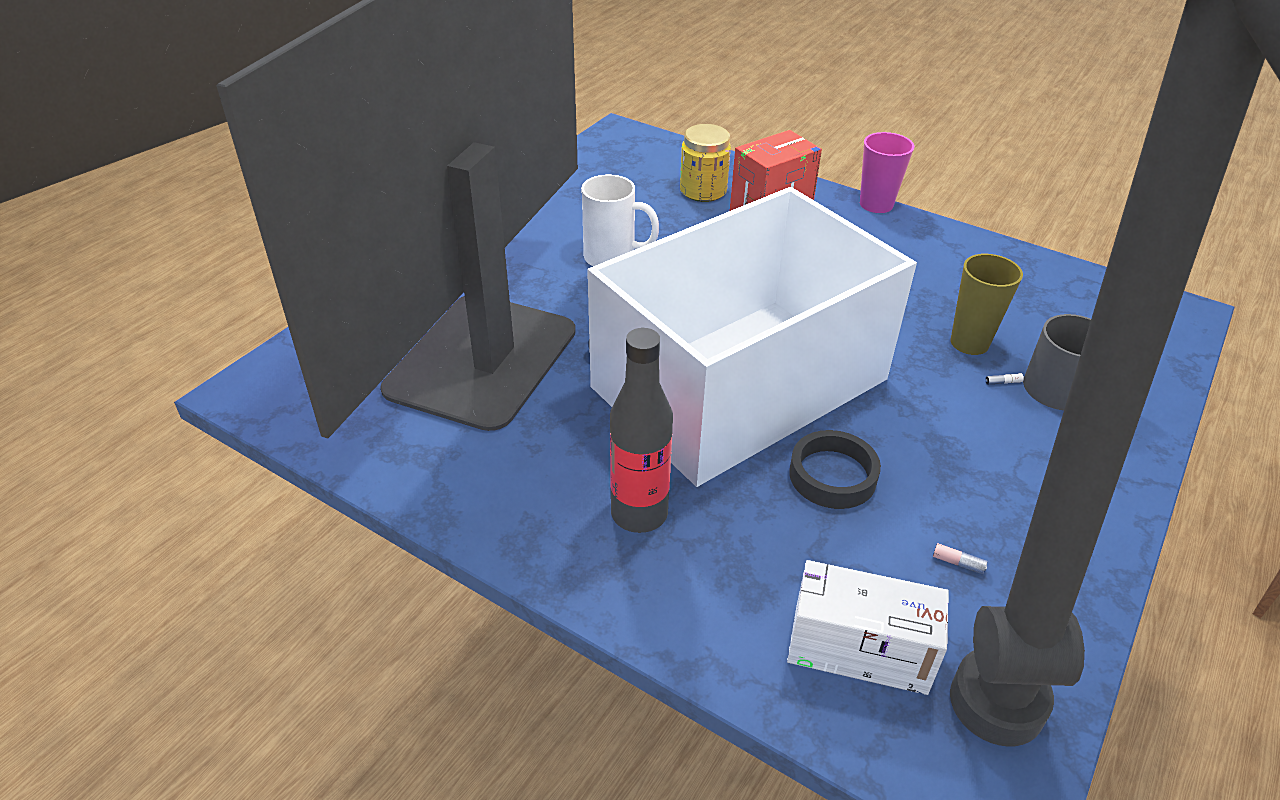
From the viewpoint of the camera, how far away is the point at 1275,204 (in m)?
2.680

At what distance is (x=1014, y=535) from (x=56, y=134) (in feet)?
8.913

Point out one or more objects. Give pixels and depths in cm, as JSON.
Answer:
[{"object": "battery", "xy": [1004, 379], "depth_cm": 114.3}]

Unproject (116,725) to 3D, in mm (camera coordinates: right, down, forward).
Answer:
(-811, 504, 1469)

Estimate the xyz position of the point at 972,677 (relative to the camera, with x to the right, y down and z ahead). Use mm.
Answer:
(285, 238, 814)

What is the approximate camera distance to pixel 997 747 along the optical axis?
80.4 centimetres

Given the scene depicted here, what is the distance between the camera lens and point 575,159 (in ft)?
4.141

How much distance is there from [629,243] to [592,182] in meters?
0.096

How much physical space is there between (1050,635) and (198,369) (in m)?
1.889

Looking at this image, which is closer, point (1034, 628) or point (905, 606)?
point (1034, 628)

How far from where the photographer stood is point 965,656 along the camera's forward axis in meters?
0.833

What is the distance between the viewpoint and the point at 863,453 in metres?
1.035

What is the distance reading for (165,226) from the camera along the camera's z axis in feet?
8.241

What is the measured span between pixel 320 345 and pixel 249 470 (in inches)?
45.28

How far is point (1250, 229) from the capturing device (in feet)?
8.465

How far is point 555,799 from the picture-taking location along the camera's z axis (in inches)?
54.86

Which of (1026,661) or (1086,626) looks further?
(1086,626)

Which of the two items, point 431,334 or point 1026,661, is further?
point 431,334
